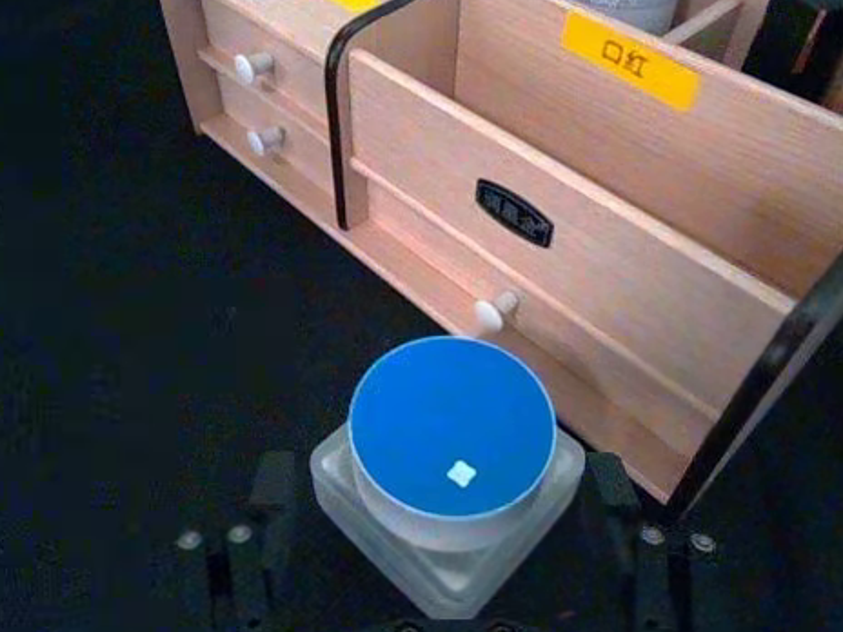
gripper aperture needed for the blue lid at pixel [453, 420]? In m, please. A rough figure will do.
0.05 meters
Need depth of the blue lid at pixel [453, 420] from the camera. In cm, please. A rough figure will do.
18 centimeters
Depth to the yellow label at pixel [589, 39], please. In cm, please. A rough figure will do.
24 centimeters
